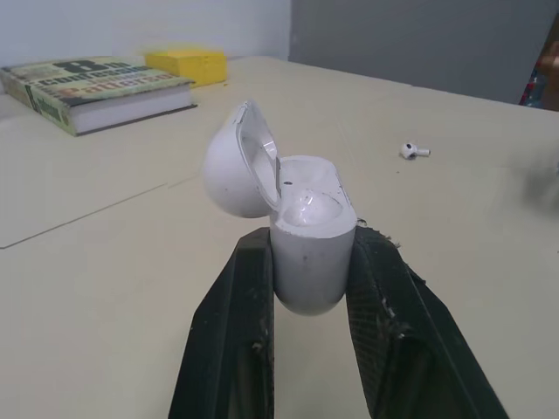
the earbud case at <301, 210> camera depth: 8.0 cm
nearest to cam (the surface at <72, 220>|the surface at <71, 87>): The surface at <72, 220>
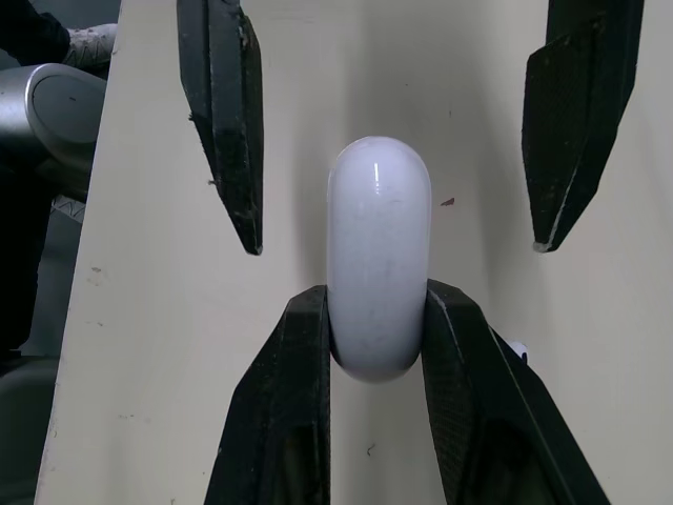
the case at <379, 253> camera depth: 7.8 cm
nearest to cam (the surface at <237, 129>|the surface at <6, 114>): The surface at <237, 129>
